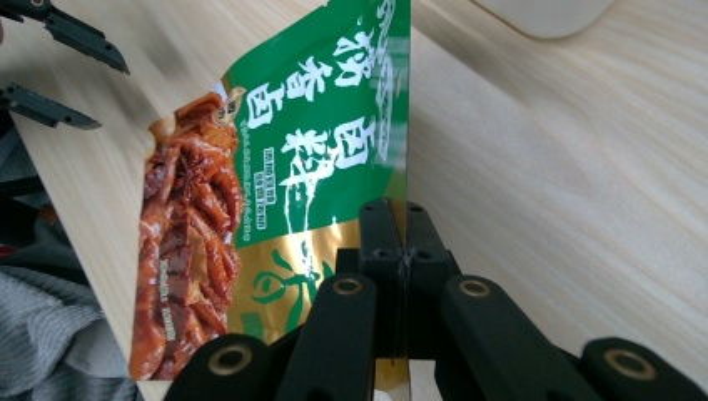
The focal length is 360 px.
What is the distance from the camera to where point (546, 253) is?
15.6 centimetres

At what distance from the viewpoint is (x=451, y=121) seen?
0.597 feet

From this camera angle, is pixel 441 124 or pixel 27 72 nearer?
pixel 441 124

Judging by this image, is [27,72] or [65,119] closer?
[65,119]

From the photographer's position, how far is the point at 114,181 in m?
0.245

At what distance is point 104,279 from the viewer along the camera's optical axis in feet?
0.743

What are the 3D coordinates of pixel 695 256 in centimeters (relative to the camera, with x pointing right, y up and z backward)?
(13.3, -2.2, -14.0)

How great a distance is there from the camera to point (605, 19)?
0.171m

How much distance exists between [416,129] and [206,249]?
0.420ft

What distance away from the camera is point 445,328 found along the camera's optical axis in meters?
0.071

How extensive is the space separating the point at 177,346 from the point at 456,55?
211mm

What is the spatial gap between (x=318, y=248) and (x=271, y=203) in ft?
0.116

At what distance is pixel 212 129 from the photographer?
0.695ft

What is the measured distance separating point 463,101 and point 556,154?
0.051m

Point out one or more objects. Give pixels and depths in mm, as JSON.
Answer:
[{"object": "pouch", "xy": [276, 184], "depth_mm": 183}]

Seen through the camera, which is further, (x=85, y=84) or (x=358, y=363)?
(x=85, y=84)

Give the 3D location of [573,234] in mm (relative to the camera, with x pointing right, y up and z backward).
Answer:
(94, -15, -154)

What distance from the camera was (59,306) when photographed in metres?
0.283
